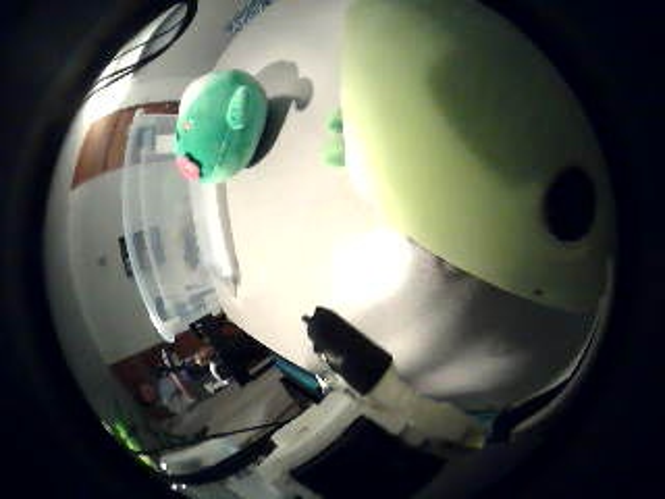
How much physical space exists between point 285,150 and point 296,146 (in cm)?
1.4

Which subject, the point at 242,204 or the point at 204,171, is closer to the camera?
the point at 204,171

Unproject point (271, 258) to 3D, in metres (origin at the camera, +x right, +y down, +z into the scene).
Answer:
(-0.072, 0.016, 0.186)

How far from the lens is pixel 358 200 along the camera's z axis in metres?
0.10

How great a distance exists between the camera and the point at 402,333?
0.11m

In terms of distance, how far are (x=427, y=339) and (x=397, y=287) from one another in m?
0.05

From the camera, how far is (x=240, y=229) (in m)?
0.22

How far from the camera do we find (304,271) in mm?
155

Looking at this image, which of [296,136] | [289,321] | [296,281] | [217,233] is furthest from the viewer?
[217,233]

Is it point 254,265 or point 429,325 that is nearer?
point 429,325

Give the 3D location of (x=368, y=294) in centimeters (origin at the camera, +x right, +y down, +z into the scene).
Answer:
(3.1, 3.8, 11.8)

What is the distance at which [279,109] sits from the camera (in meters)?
0.12

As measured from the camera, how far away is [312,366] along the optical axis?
0.683 ft

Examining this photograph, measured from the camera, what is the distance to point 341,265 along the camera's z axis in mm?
127

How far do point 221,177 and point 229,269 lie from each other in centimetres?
22.3

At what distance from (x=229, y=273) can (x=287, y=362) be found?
12.21 inches

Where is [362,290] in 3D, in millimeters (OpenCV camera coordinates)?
(26, 35, 121)

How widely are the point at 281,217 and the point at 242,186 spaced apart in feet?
0.31

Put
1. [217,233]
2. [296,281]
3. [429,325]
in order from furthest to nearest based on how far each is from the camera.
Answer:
1. [217,233]
2. [296,281]
3. [429,325]

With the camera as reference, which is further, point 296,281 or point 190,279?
point 190,279

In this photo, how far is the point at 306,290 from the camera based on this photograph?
0.16 meters

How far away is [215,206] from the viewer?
26.7 cm

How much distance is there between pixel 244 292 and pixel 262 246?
15.3cm
